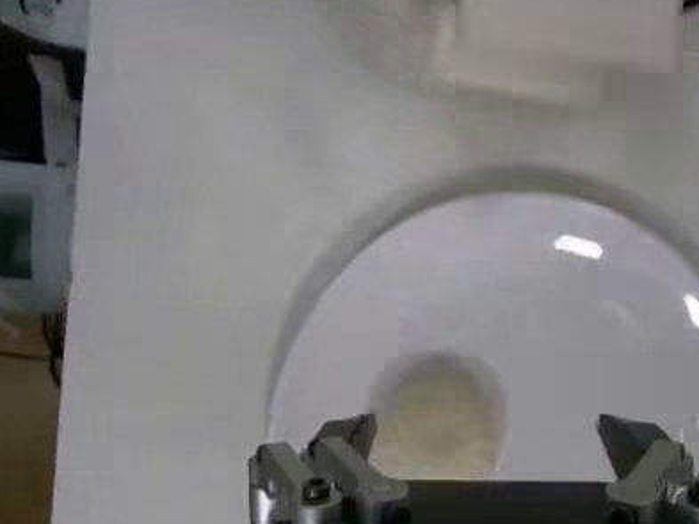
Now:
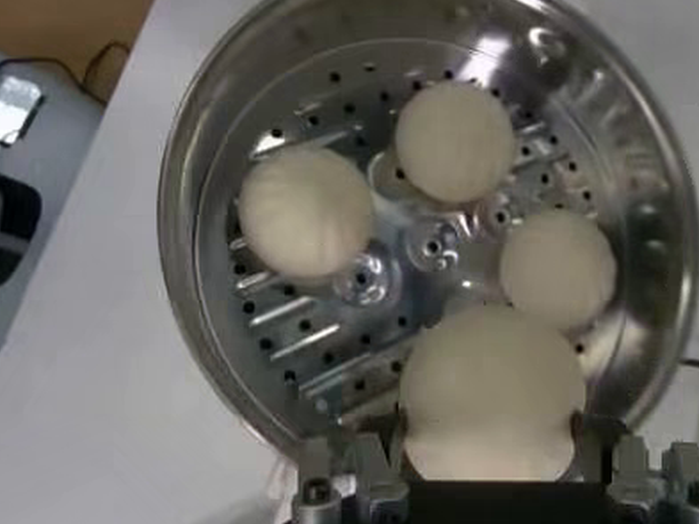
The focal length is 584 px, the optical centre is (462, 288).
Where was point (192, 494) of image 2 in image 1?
[333, 203]
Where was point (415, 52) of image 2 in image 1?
out of view
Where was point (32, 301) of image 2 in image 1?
[99, 20]
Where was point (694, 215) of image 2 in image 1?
out of view
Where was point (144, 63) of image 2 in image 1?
out of view
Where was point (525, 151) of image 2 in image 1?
out of view
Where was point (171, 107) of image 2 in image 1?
out of view
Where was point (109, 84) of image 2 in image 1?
out of view
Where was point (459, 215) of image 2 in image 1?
out of view
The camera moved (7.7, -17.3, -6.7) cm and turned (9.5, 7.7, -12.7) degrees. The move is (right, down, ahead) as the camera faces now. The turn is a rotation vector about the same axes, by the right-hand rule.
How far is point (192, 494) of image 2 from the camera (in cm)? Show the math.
In image 1: (333, 203)
Lens distortion: small
Without the rotation = (333, 203) rotated by (-9.5, -7.7, 12.7) degrees = (263, 263)
Parallax in y = 263 - 494 = -231 px
Pixels from centre = 263 - 288 = -25 px
Depth = (focal length * move down - pixels from centre * move ahead) / parallax = (584 * (-17.3) - (-25) * (-6.7)) / (-231) = (-10103.2 - 167.5) / (-231) = -10270.7 / (-231) = 44.5 cm
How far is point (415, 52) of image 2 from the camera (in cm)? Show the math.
In image 1: out of view, so can't triangulate
Estimated depth ≈ 38.2 cm
